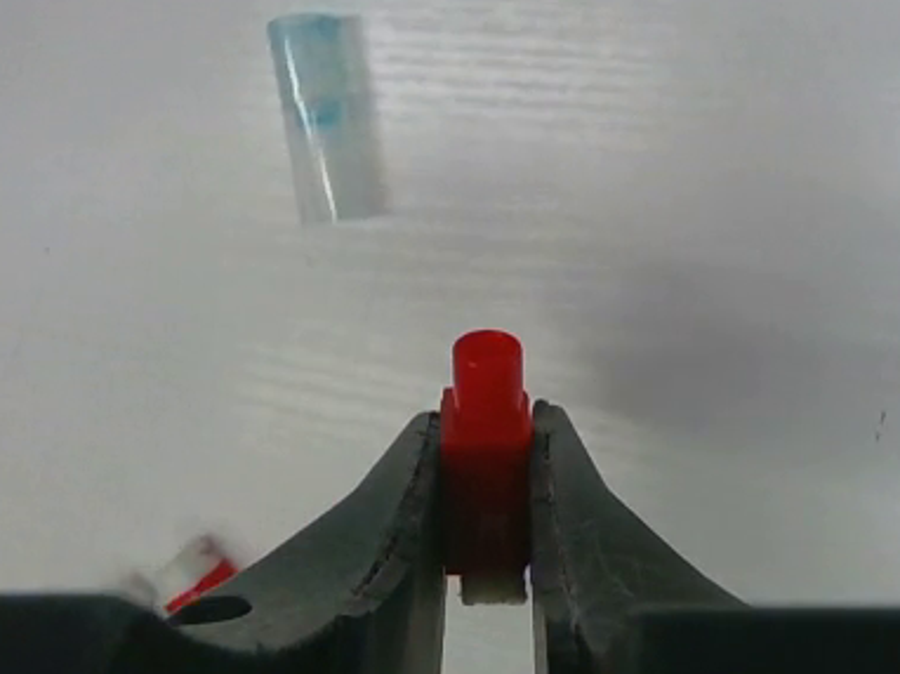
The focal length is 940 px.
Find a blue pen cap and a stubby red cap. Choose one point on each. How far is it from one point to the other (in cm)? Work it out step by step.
Blue pen cap: pixel (314, 45), depth ~ 18.4 cm
Stubby red cap: pixel (486, 408), depth ~ 12.3 cm
Gap across the image ~ 7.5 cm
Depth gap = 18.4 - 12.3 = 6.1 cm
Distance = sqrt(gap across the image**2 + depth gap**2) = sqrt(7.5**2 + 6.1**2) = 9.7 cm
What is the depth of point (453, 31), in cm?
17.5
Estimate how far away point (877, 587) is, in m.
0.175
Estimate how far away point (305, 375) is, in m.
0.204
